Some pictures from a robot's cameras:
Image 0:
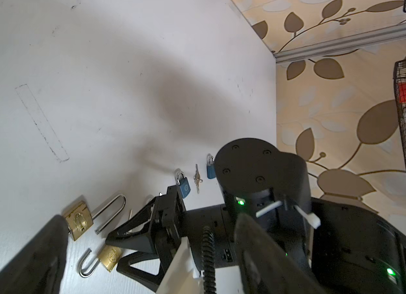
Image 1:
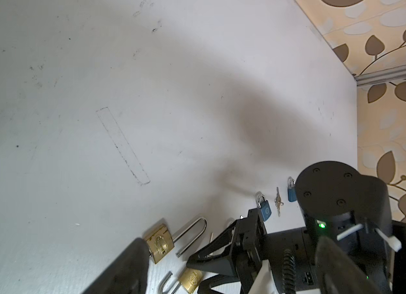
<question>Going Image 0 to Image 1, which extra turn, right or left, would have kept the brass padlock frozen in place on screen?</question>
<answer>right</answer>
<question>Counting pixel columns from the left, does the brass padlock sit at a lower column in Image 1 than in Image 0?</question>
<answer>no</answer>
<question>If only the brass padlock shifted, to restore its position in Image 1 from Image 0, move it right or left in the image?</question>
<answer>right</answer>
